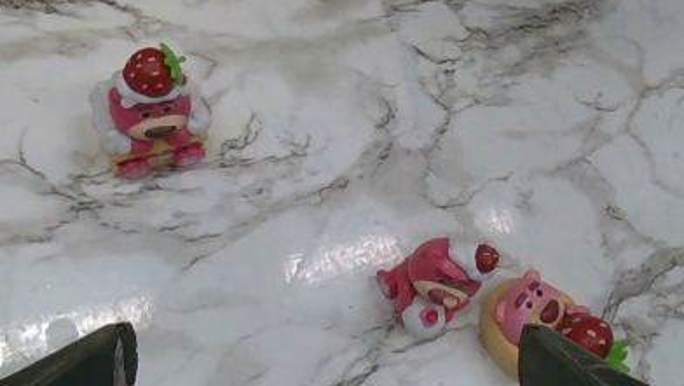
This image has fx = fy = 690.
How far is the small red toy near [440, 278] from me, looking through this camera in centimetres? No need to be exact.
The range from the camera to the small red toy near [440, 278] is 32 cm.

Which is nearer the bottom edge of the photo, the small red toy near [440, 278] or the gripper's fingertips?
The gripper's fingertips are closer to the bottom edge than the small red toy near [440, 278].

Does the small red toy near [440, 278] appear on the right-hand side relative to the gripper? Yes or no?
Yes.

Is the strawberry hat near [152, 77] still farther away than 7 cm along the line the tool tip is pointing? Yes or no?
Yes.

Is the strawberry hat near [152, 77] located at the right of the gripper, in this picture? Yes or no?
No.

